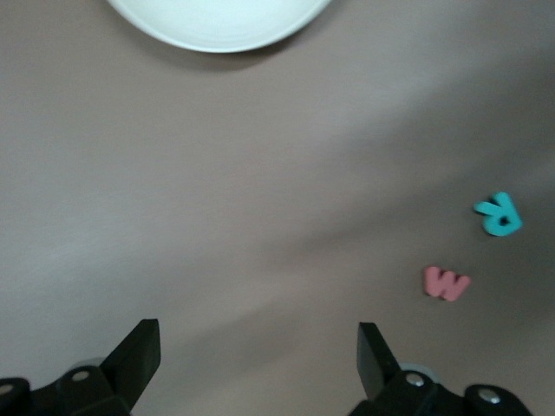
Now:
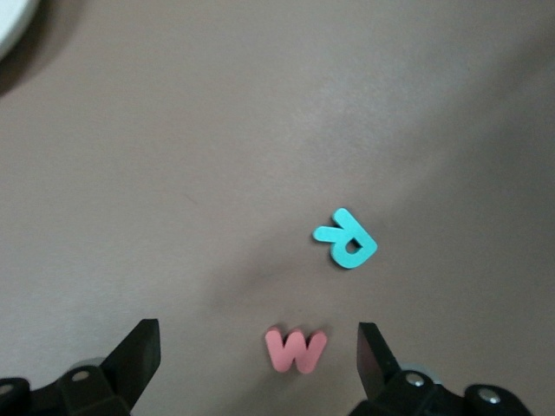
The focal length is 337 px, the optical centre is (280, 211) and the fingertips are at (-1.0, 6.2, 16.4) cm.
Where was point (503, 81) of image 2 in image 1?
out of view
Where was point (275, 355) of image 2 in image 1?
[430, 284]
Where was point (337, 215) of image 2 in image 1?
[498, 196]
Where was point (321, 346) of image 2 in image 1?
[464, 285]
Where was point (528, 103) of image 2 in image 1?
out of view
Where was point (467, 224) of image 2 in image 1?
out of view
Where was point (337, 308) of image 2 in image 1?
[480, 262]
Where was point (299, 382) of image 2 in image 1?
[445, 306]
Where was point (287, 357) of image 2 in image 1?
[439, 287]
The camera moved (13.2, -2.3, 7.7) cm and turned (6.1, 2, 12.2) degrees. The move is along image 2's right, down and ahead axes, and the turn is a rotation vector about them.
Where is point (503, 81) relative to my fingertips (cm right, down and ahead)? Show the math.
Same point in image 1: out of view, so can't triangulate
Depth ≈ 21.7 cm
Right of the camera ≈ 14.5 cm
Down from the camera ≈ -8.5 cm
Offset = (right, down, depth) − fingertips = (14.5, -8.5, 21.7) − (-1.0, 6.2, 16.4) = (15.5, -14.7, 5.3) cm
Is that point where the fingertips would close? no
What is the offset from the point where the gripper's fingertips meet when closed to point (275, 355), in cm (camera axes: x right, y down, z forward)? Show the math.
Same point in image 1: (430, 284)
Lens distortion: small
Corrected for the turn = (430, 284) rotated by (-6.1, -2, -12.2) degrees = (435, 288)
Disparity in x = 435 − 275 = 160 px
Pixels from centre = 435 − 280 = 155 px
Depth = (focal length × move right − pixels from centre × move ahead) / disparity = (337 × 13.2 − 155 × 7.7) / 160 = (4448.4 − 1193.5) / 160 = 3254.9 / 160 = 20.3 cm
Right of the camera = (x − centre x) × depth / focal length = (275 − 280) × 20.3 / 337 = -0.3 cm
Down from the camera = (y − centre y) × depth / focal length = (355 − 211) × 20.3 / 337 = 8.7 cm
Offset = (right, down, depth) − fingertips = (-0.3, 8.7, 20.3) − (-1.0, 6.2, 16.4) = (0.7, 2.5, 3.9) cm
Is that point where the fingertips would close? no
